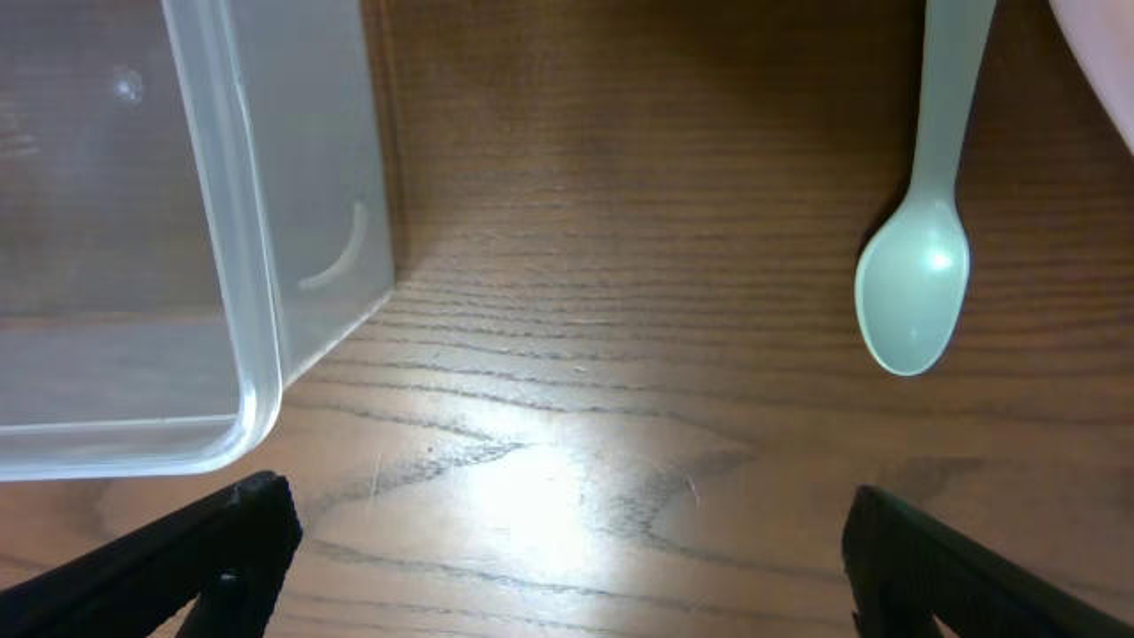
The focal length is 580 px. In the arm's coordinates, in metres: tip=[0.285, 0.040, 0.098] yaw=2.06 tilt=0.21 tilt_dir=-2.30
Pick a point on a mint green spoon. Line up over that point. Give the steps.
Mint green spoon: pixel (911, 277)
Spot straight below the gripper: (587, 345)
Error right in the picture: about 0.101 m
Error up in the picture: about 0.026 m
Picture right, in the arm's axes = (cos(yaw), sin(yaw)) = (cos(2.06), sin(2.06)) = (-0.470, 0.883)
Picture up, in the arm's axes = (-sin(yaw), cos(yaw)) = (-0.883, -0.470)
Move = error right * picture right + error up * picture up = 0.101 * (-0.470, 0.883) + 0.026 * (-0.883, -0.470) = (-0.070, 0.077) m
Goal = tip + move = (0.285, 0.040) + (-0.070, 0.077) = (0.215, 0.117) m
Distance to move = sqrt((-0.070)^2 + 0.077^2) = 0.104 m
Lined up already (within 0.02 m)? 0.104 >= 0.02, so no
